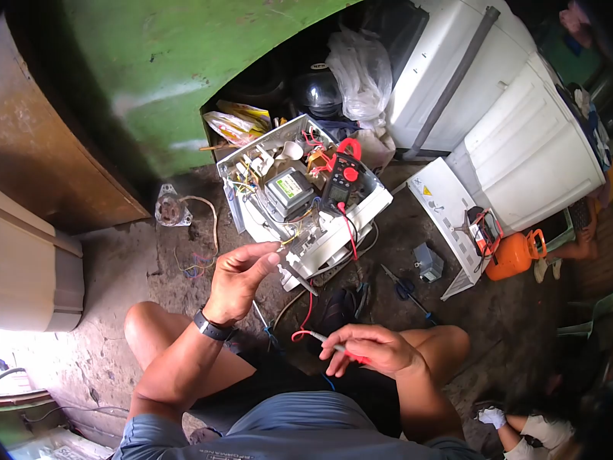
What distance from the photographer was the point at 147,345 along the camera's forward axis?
1.058 feet

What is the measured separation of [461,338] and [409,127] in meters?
0.784

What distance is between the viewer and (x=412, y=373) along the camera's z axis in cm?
30.3

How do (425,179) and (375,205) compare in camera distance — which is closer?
(375,205)

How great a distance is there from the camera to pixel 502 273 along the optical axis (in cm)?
82.0

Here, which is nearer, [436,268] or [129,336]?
[129,336]

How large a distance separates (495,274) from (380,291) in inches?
25.34

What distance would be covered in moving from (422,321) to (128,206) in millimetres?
1246

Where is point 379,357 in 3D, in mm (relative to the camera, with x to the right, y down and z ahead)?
(105, 179, 287)

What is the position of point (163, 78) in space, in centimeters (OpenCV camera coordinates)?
(-33.4, -36.2, 39.8)

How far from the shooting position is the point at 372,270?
88.4 centimetres

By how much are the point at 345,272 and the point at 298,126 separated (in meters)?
0.569

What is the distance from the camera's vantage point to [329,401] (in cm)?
34.6

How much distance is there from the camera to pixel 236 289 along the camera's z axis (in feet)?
0.997

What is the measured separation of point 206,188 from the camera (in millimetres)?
858

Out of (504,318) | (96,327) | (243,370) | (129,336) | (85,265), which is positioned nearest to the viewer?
(129,336)

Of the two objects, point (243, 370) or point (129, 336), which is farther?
point (243, 370)

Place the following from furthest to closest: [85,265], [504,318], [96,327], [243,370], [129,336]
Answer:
[504,318]
[85,265]
[96,327]
[243,370]
[129,336]

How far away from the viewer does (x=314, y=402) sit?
0.338m

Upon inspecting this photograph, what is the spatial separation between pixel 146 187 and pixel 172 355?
34.14 inches

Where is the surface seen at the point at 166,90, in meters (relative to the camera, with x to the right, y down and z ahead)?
(-0.343, -0.349, 0.432)

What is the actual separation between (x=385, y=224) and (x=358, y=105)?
506mm

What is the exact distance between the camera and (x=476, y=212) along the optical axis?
74.9 cm
